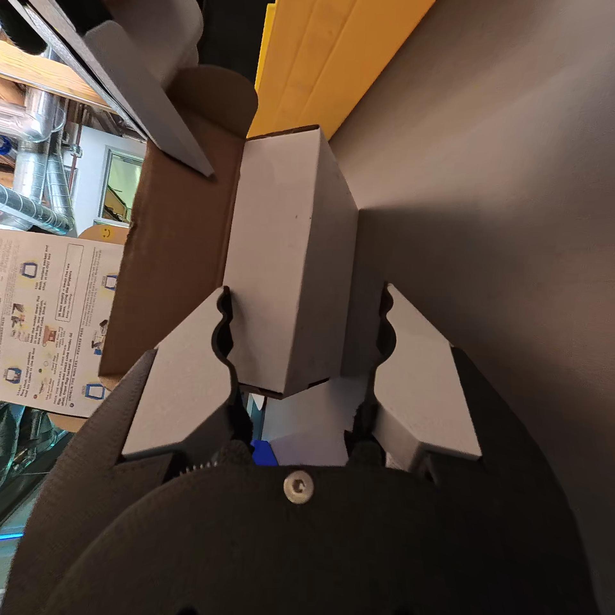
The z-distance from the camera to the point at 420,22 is 19.3 centimeters.
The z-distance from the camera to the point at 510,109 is 11.9 centimeters.
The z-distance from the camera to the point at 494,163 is 12.2 centimeters.
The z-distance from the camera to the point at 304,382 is 15.0 centimeters.
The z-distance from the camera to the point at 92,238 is 42.7 centimeters.
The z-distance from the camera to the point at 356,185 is 25.0 centimeters.
